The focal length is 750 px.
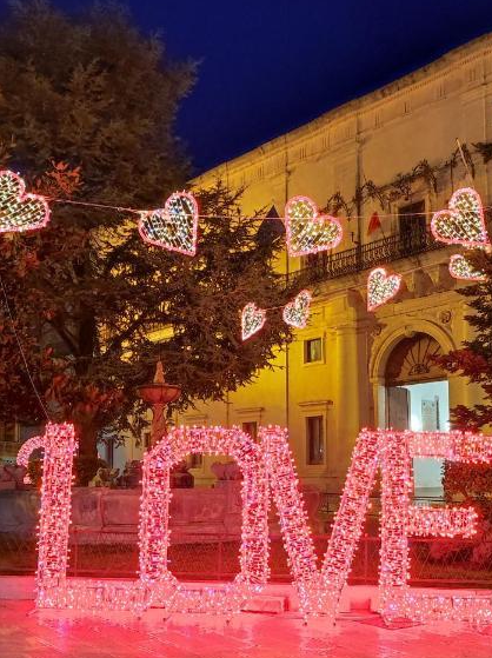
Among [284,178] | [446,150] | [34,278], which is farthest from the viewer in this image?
[284,178]

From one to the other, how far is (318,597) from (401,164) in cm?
2177

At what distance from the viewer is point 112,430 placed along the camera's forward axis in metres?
23.7

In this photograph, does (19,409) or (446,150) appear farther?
(446,150)

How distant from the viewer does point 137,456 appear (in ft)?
128

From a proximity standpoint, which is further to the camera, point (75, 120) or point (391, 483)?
point (75, 120)

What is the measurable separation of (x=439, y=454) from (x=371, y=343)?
19856mm

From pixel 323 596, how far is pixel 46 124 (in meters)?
15.1

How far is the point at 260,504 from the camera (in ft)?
28.5

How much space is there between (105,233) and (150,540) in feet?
43.9

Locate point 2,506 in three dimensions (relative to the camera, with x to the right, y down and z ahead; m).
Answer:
(-5.31, 3.89, 16.20)

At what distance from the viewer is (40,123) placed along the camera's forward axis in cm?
1952

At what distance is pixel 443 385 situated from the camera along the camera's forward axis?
2730 cm

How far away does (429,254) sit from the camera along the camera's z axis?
988 inches

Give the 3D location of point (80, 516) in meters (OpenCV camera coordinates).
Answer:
(-3.31, 3.75, 14.79)

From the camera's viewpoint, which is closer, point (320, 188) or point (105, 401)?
point (105, 401)

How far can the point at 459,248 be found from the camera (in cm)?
2389

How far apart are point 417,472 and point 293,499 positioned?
19.0 meters

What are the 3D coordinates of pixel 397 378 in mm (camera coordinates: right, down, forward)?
(5618, 1852, 27685)

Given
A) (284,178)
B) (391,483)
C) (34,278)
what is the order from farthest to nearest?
1. (284,178)
2. (34,278)
3. (391,483)

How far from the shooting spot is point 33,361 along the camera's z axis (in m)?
11.3

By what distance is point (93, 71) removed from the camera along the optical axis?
20.5 metres

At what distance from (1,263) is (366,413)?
62.9 ft
